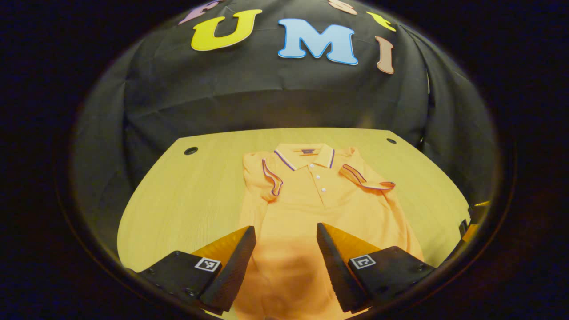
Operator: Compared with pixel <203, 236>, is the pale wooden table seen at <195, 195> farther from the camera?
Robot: Yes.
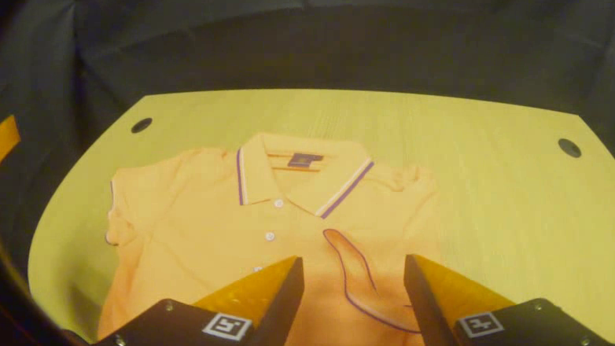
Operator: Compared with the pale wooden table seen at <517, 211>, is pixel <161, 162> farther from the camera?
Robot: Yes.
